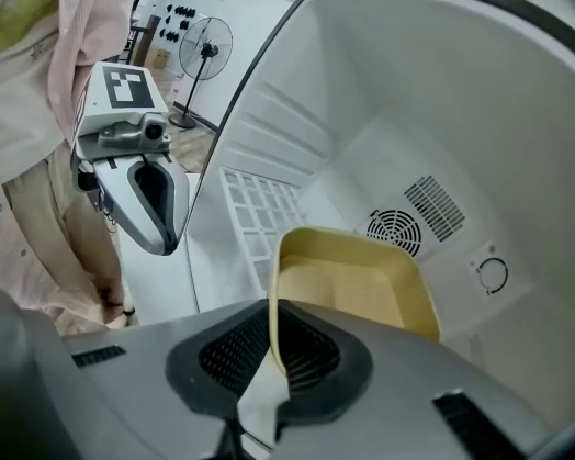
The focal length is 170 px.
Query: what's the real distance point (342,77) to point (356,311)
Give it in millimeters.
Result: 274 millimeters.
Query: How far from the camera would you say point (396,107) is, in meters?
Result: 0.186 meters.
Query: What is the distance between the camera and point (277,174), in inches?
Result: 10.8 inches.
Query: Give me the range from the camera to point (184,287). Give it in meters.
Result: 0.300 meters.
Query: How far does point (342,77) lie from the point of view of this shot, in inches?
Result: 6.3 inches.
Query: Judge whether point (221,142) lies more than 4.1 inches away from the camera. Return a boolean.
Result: True
